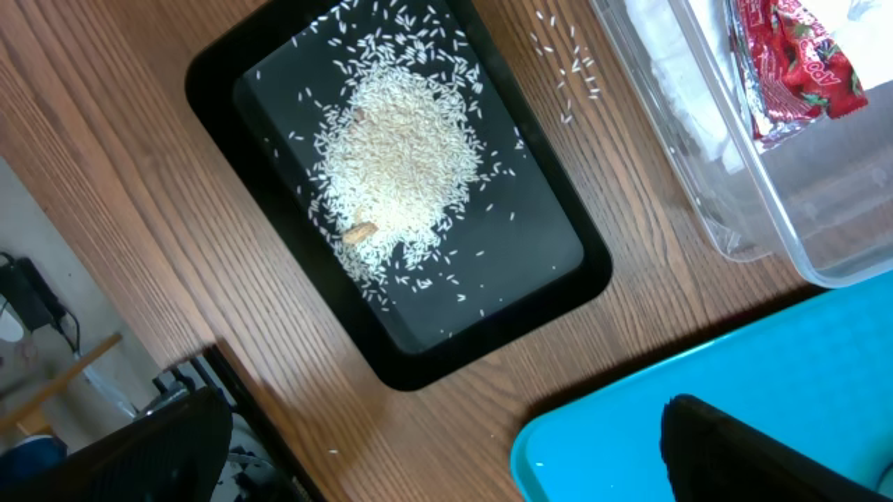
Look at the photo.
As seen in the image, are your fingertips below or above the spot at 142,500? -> In the image, the fingertips are above the spot at 142,500.
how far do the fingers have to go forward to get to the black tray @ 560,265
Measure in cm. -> I'd say 23.5 cm.
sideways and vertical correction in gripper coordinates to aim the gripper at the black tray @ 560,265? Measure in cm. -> The sideways and vertical offset from the gripper's axis to the black tray @ 560,265 is 8.5 cm to the right and 8.8 cm down.
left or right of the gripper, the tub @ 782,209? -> Right, judging by the image.
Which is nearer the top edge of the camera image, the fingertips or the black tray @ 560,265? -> The black tray @ 560,265 is closer to the top edge than the fingertips.
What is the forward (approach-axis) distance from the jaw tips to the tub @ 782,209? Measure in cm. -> About 14.7 cm along the axis.
